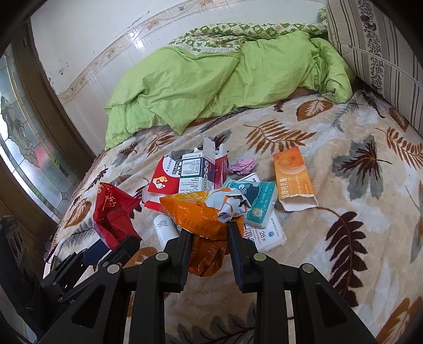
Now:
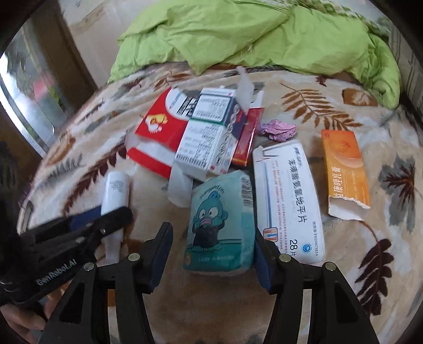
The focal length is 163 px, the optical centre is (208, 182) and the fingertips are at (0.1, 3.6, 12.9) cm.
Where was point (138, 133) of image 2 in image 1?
[150, 191]
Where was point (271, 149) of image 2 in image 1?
[237, 182]
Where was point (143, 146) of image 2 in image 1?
[154, 199]
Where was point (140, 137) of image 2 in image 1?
[152, 193]
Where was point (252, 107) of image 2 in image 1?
[217, 158]
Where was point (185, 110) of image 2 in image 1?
[177, 171]
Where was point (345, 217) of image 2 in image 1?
[300, 208]
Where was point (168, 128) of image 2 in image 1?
[169, 184]
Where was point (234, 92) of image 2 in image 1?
[202, 153]
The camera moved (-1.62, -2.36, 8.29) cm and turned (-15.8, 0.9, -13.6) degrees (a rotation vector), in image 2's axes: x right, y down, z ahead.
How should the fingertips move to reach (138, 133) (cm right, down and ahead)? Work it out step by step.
In image 1: (150, 191)
Lens distortion: too large to triangulate
Depth ≈ 14.8 cm
Right of the camera ≈ -7.1 cm
Down from the camera ≈ -4.9 cm
From the fingertips = (right, down, depth) - fingertips = (-7.1, -4.9, 14.8) - (0.1, 3.6, 12.9) = (-7.2, -8.5, 1.9) cm
Would the fingertips close on that exact spot? no
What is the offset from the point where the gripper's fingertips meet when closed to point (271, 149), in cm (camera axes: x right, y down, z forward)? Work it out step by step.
In image 1: (237, 182)
Lens distortion: too large to triangulate
Depth ≈ 14.5 cm
Right of the camera ≈ 6.0 cm
Down from the camera ≈ -3.2 cm
From the fingertips = (right, down, depth) - fingertips = (6.0, -3.2, 14.5) - (0.1, 3.6, 12.9) = (5.9, -6.8, 1.6) cm
Would the fingertips close on that exact spot? no
